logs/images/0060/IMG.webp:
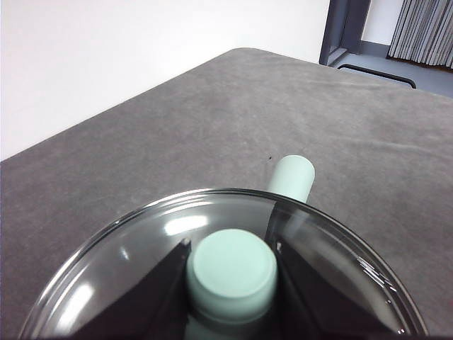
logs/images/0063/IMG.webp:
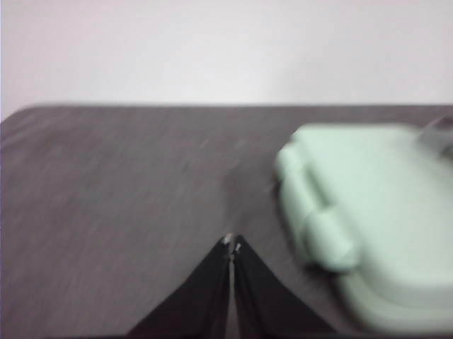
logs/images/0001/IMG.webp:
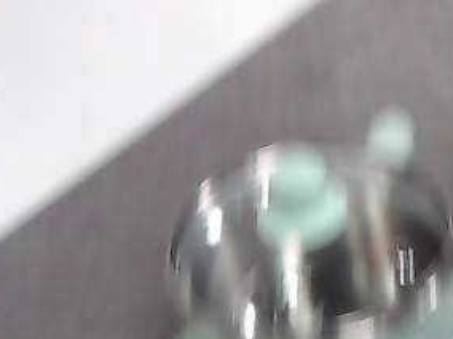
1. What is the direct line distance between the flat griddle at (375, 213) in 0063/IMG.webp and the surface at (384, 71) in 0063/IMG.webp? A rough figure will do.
around 23 inches
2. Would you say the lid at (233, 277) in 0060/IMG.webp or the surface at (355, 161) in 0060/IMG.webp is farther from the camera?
the surface at (355, 161) in 0060/IMG.webp
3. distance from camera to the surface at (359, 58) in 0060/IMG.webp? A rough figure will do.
around 112 inches
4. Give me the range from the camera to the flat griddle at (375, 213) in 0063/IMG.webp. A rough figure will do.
around 10 inches
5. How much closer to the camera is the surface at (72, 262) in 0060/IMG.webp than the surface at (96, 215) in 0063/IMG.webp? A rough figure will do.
10 inches
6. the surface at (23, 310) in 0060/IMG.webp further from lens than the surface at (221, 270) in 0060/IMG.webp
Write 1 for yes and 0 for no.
1
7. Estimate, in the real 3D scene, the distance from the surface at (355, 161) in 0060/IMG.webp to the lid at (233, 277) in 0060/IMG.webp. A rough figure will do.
around 16 inches
